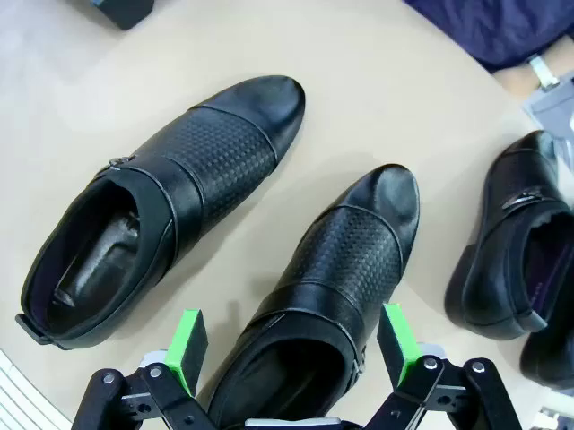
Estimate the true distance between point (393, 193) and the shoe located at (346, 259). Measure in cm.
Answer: They're about 8.0 cm apart.
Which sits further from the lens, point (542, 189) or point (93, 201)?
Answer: I'd go with point (542, 189).
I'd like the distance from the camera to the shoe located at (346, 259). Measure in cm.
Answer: Somewhere near 21.1 cm.
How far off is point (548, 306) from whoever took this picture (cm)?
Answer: I'd say 20.2 cm.
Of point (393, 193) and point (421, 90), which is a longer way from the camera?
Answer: Probably point (421, 90).
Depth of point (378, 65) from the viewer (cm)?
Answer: Roughly 30.6 cm from the viewpoint.
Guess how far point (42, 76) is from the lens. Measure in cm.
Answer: Looks like 25.3 cm.
